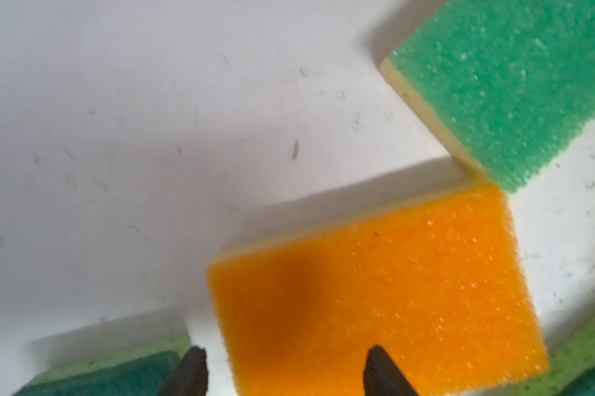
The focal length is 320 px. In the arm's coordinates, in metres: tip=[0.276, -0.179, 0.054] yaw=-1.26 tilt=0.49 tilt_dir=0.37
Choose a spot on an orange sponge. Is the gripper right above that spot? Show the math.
Orange sponge: pixel (377, 309)
Going straight down, the gripper lands at: (282, 319)
Offset right in the image ≈ 0.037 m
Offset up in the image ≈ 0.004 m
Image right, in the arm's axes = (cos(yaw), sin(yaw)) = (cos(-1.26), sin(-1.26)) = (0.306, -0.952)
Image up, in the arm's axes = (-sin(yaw), cos(yaw)) = (0.952, 0.306)
Move = offset right × image right + offset up × image up = 0.037 × (0.306, -0.952) + 0.004 × (0.952, 0.306) = (0.015, -0.034) m
New position = tip + move = (0.276, -0.179) + (0.015, -0.034) = (0.291, -0.213) m
Distance to move = √(0.015² + (-0.034)²) = 0.037 m
Lined up (within 0.02 m)? 0.037 ≥ 0.02, so no
